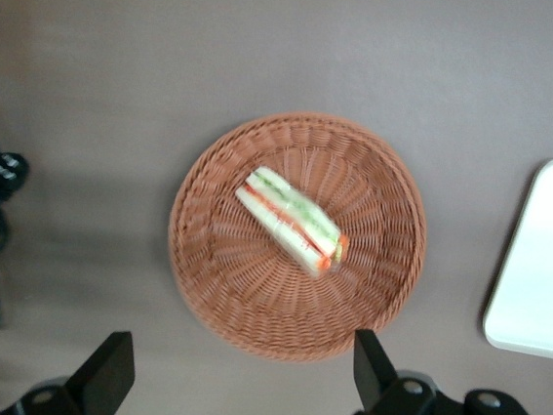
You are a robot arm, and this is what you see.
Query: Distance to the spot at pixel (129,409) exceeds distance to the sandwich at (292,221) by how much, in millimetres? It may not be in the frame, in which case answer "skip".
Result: 131
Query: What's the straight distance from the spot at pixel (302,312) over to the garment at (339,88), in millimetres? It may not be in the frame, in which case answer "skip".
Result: skip
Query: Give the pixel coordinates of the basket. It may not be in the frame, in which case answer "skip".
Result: (259,307)
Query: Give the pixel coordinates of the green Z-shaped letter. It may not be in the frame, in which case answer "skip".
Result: skip
